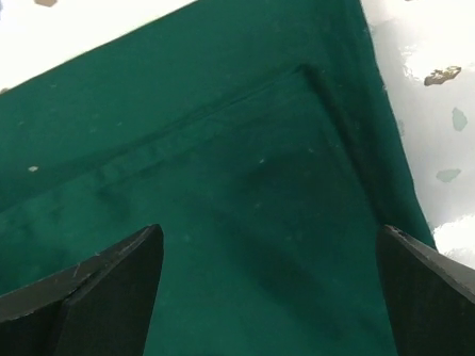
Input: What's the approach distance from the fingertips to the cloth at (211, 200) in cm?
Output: Around 2.9 centimetres
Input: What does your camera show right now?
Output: A dark green piece of fabric with stitched hems lies on a worn white surface, with two dark gripper fingers at the lower left and right edges of the view.
